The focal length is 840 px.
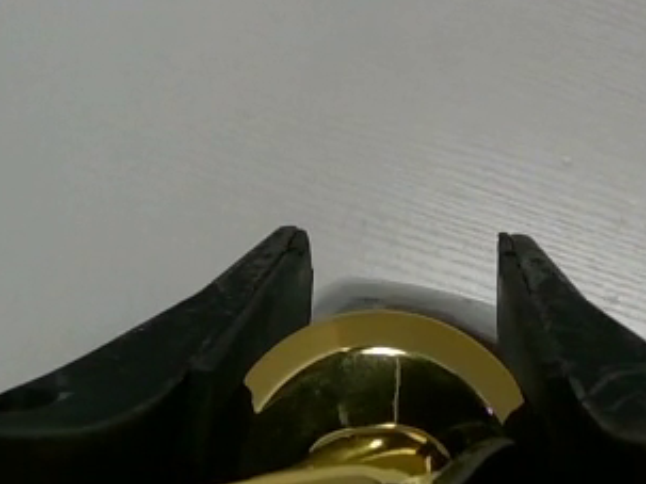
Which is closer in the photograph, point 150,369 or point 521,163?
point 150,369

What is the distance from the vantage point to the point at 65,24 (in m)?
0.41

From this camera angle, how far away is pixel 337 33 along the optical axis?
38.0 cm

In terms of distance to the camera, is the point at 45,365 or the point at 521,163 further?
the point at 45,365

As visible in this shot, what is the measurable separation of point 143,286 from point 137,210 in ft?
0.11

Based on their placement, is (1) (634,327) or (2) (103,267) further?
(2) (103,267)

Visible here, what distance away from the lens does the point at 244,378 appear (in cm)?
10.2

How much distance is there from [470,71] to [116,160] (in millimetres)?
164

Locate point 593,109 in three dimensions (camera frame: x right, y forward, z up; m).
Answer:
(0.119, 0.353, 0.058)

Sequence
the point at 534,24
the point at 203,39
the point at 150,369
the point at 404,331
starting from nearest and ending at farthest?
the point at 150,369, the point at 404,331, the point at 534,24, the point at 203,39

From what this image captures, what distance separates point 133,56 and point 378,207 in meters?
0.14

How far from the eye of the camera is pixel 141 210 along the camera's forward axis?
38.4 centimetres

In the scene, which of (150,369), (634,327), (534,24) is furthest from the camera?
(534,24)

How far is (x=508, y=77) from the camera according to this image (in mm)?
362

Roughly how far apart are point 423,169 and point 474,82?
0.05m

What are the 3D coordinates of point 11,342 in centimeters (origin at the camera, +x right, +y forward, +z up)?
(-13.2, 38.5, -4.2)

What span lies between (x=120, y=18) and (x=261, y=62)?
0.07m

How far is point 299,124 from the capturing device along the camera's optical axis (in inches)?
14.83

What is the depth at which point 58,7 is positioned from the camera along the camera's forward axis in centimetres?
40.8

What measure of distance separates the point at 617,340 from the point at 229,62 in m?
0.32

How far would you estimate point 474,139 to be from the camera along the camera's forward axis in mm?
361

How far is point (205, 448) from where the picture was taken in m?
0.09

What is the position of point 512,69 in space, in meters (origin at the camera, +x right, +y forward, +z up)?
(0.085, 0.362, 0.077)
